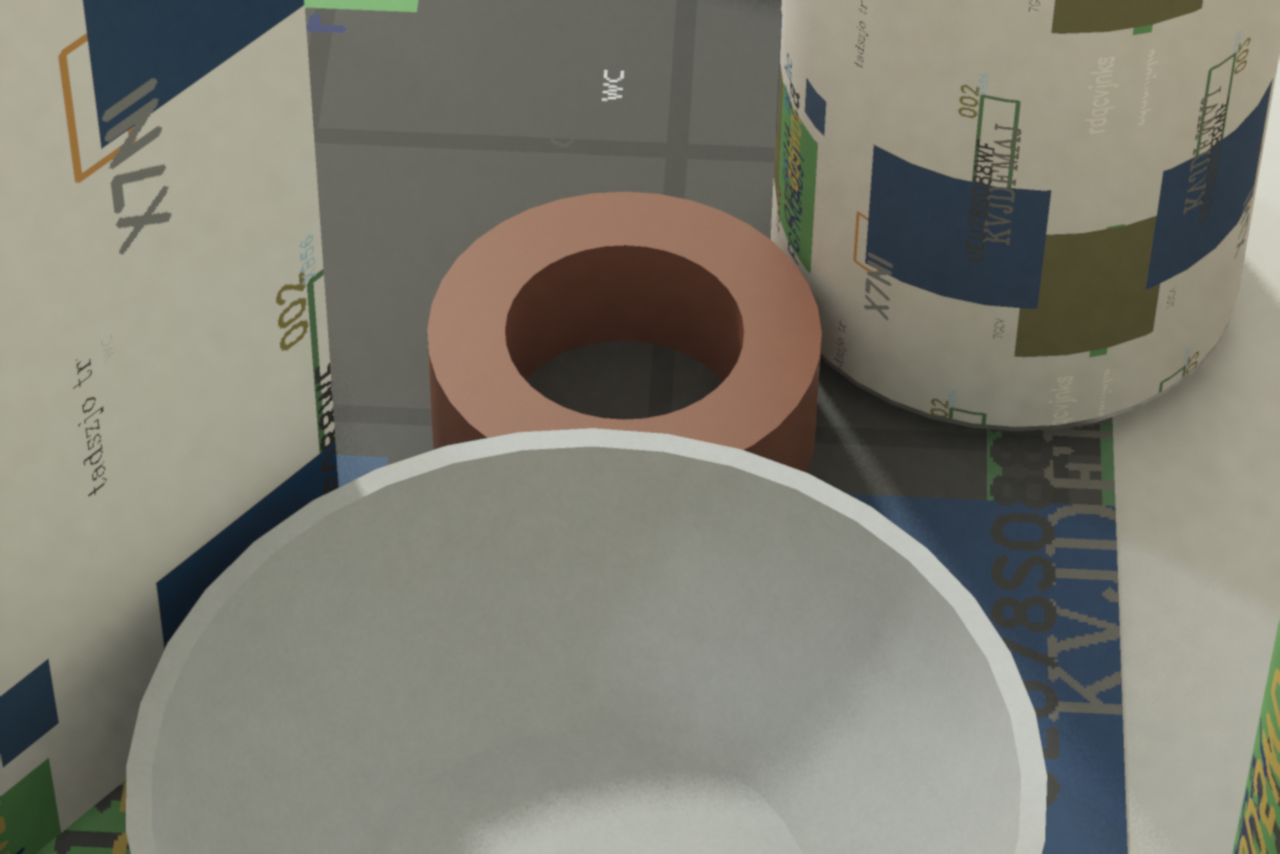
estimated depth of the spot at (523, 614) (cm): 51.2
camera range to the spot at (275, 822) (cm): 49.2
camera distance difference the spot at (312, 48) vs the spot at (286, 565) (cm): 10.7
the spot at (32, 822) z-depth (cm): 49.8
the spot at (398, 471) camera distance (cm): 50.3
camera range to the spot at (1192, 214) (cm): 52.6
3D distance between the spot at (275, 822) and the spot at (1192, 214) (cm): 14.3
